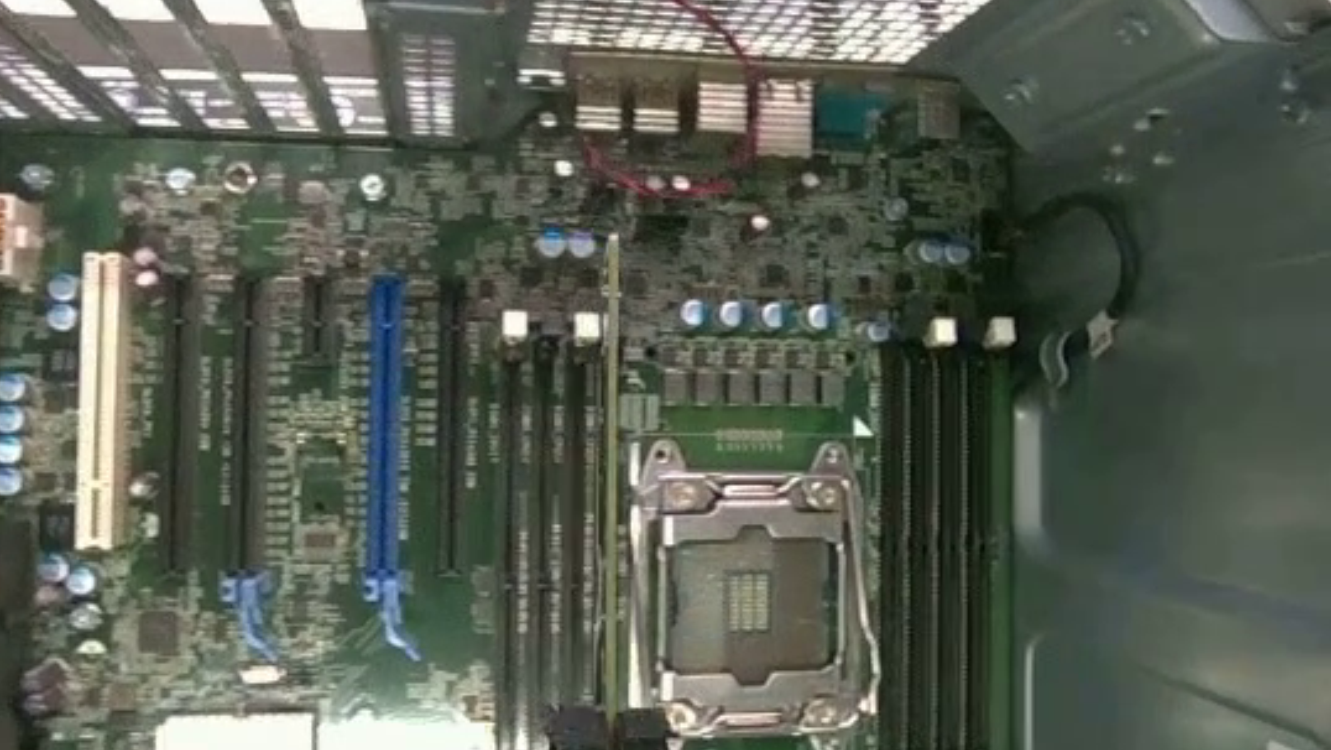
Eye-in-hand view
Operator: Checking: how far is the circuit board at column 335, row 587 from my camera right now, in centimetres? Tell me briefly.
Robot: The circuit board at column 335, row 587 lies at roughly 29.5 cm from the camera.
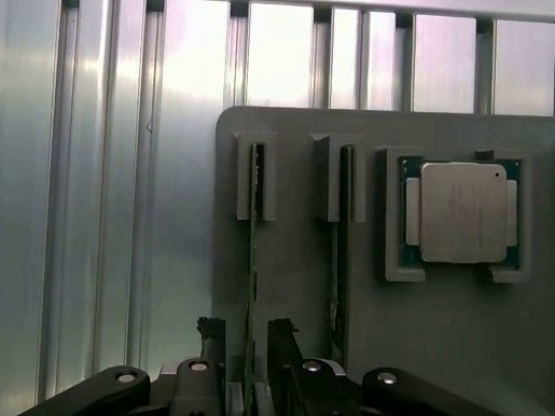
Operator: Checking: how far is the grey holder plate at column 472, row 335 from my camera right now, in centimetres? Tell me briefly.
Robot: The grey holder plate at column 472, row 335 lies at roughly 19.0 cm from the camera.
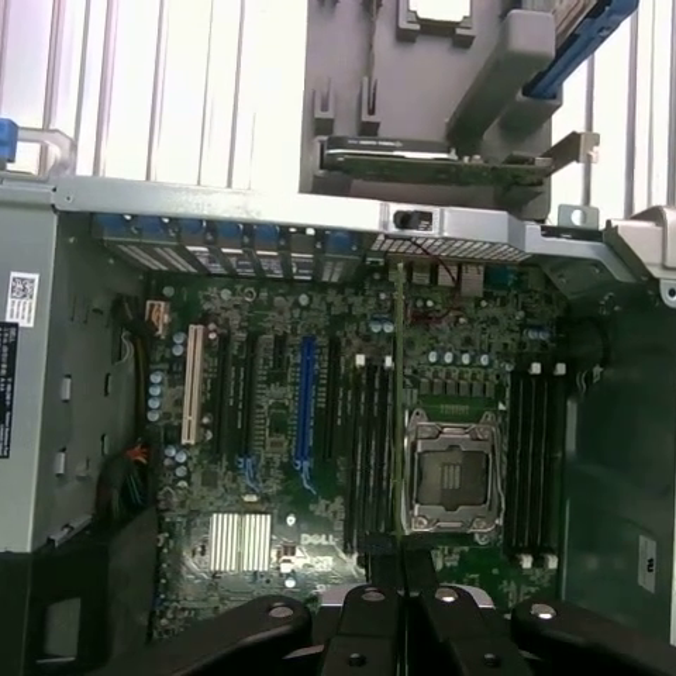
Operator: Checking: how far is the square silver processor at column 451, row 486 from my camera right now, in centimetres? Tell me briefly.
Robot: The square silver processor at column 451, row 486 lies at roughly 42.3 cm from the camera.
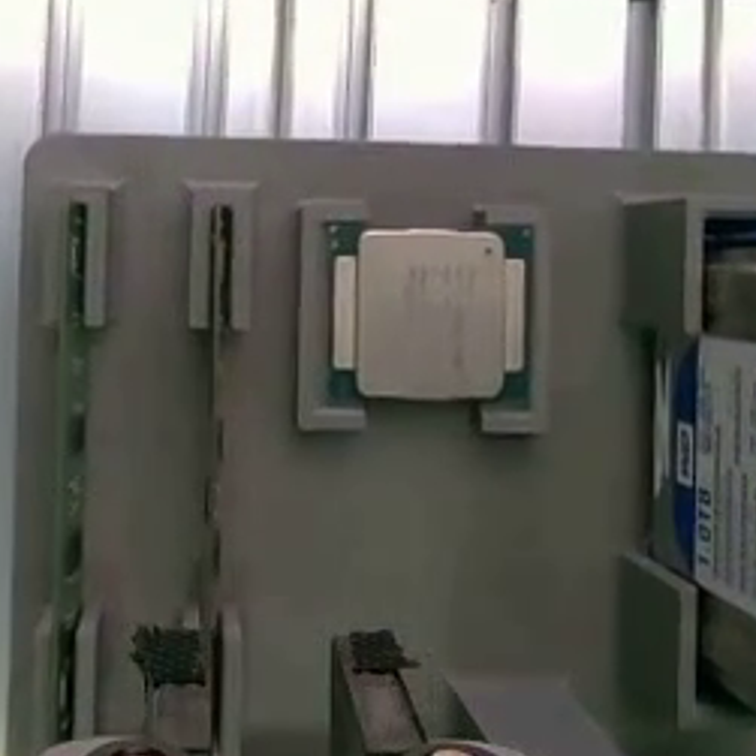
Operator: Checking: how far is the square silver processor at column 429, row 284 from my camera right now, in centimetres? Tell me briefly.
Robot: The square silver processor at column 429, row 284 lies at roughly 30.1 cm from the camera.
